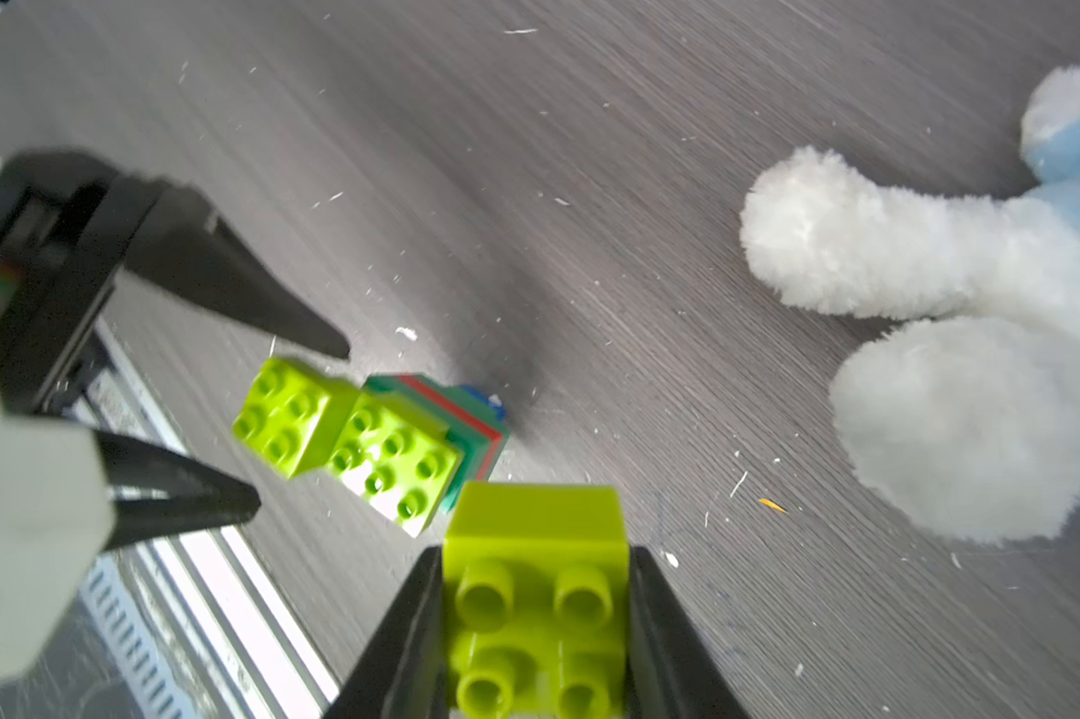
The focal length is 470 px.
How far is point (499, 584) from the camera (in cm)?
7.7
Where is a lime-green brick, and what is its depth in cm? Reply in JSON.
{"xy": [396, 462], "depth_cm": 18.6}
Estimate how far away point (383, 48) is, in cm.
36.4
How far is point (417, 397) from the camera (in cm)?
22.5
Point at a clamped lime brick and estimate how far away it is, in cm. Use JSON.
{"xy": [298, 406], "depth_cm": 17.8}
